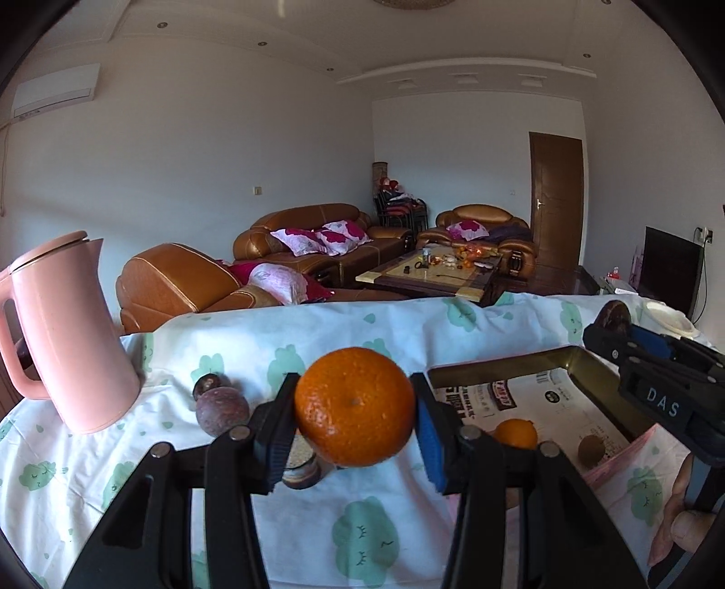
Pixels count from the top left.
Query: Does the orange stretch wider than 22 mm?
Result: yes
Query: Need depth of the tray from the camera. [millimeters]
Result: 245 mm
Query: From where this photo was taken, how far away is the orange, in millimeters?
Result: 90 mm
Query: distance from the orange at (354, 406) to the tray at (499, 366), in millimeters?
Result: 213 mm
